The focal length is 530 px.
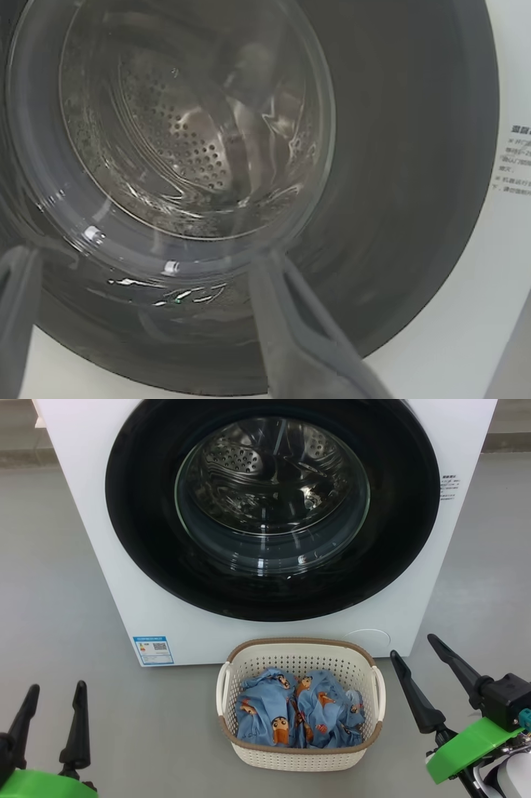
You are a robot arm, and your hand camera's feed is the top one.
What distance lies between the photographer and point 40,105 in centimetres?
47.3

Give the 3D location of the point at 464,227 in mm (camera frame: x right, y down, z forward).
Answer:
(119, 18, 372)

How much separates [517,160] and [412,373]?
0.19 meters

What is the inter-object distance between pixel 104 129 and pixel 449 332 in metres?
0.34

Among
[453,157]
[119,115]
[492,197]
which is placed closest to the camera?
[453,157]

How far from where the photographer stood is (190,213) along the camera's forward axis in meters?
0.50

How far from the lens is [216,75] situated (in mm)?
446

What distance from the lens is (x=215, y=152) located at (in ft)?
1.56

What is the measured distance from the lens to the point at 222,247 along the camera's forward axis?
1.612 feet

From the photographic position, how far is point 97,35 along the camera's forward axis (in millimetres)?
444

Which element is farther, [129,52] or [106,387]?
[106,387]

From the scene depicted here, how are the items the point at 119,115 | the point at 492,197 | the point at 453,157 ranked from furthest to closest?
the point at 119,115 > the point at 492,197 > the point at 453,157

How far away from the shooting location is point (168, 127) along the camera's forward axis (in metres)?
0.48

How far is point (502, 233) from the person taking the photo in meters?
0.42

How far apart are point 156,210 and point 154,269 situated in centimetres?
5.7

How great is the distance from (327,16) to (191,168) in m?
0.18

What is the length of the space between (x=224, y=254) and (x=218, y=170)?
0.08m

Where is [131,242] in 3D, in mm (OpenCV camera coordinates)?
(-133, 43, 513)

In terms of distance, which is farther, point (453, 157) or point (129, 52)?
point (129, 52)

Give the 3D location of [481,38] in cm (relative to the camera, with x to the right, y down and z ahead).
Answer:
(11.5, -8.8, 33.3)

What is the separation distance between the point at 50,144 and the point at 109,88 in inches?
3.36

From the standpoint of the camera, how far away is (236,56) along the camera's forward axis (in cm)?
43.1

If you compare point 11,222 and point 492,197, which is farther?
point 11,222
